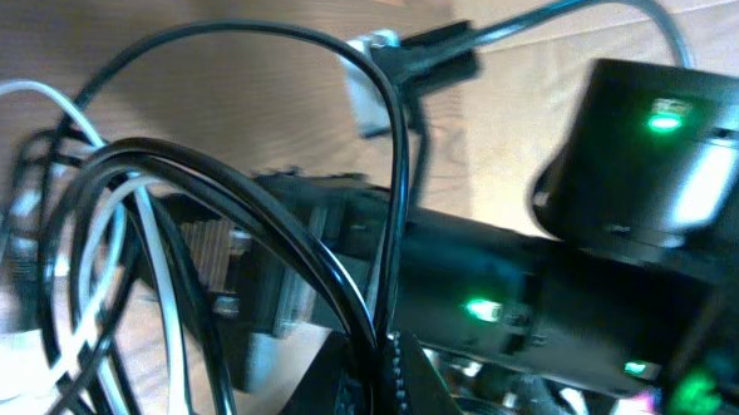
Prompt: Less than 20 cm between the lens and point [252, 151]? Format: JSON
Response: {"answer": false}

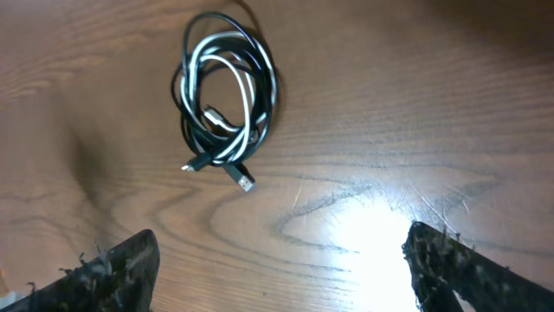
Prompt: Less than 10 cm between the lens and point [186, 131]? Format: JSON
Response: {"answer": false}

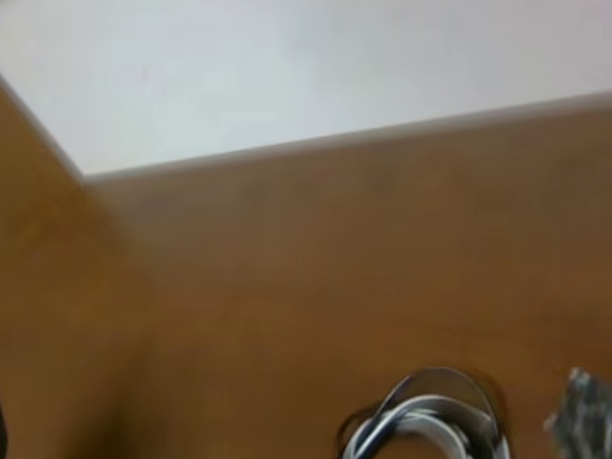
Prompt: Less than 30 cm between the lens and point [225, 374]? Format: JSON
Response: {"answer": false}

